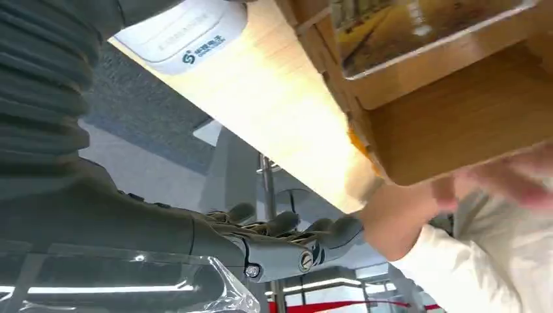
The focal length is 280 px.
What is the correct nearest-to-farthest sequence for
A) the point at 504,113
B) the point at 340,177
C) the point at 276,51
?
1. the point at 504,113
2. the point at 276,51
3. the point at 340,177

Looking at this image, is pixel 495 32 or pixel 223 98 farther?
pixel 223 98

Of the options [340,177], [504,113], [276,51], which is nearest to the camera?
[504,113]

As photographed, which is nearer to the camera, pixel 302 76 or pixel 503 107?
pixel 503 107

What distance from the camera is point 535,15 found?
136 millimetres

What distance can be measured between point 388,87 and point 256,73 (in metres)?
0.119

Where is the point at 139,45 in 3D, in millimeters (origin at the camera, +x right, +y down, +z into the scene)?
(-90, -74, 184)

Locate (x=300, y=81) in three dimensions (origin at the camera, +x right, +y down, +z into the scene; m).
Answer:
(0.022, -0.072, 0.264)

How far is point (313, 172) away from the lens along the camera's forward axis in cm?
41.5

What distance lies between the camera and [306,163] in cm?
38.9

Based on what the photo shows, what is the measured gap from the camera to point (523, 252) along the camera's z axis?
502 mm

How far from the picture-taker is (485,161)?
13.9 centimetres

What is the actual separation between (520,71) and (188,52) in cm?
19.7

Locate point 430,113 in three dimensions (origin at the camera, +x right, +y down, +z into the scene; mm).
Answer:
(89, -26, 163)

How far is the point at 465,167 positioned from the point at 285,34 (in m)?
0.157

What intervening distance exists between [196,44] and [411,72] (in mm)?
139

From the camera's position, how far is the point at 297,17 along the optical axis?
119mm

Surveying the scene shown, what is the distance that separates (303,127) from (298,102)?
4.2cm

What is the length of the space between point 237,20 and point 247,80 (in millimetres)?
75

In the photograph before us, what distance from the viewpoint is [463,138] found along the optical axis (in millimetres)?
148

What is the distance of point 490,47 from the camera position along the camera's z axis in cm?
15.3

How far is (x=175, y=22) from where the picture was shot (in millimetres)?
176

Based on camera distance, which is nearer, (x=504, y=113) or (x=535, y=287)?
(x=504, y=113)
